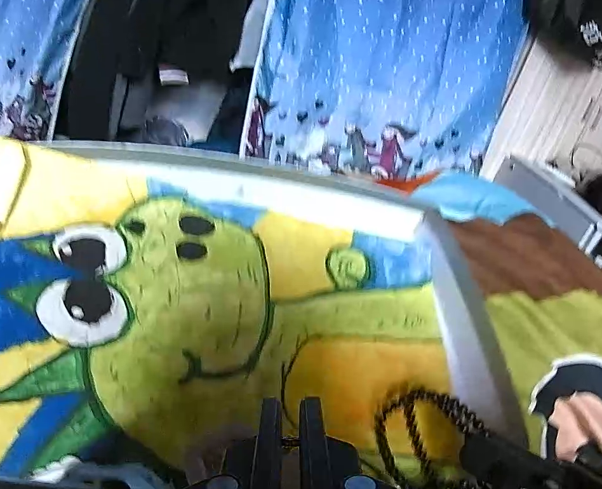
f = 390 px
How much distance separates the camera from point 580,99 in centimeters?
It's 97.5 cm away.
What depth does the camera see point 409,310 at in centimeters?
Maybe 25.9 cm.
What's the distance from my viewpoint to point 11,458 in centimeters?
Around 12.0 cm.
Work out how far point 448,143 is from the camera's viewpoint. (Unit: centimeters)
It's about 91.8 cm away.
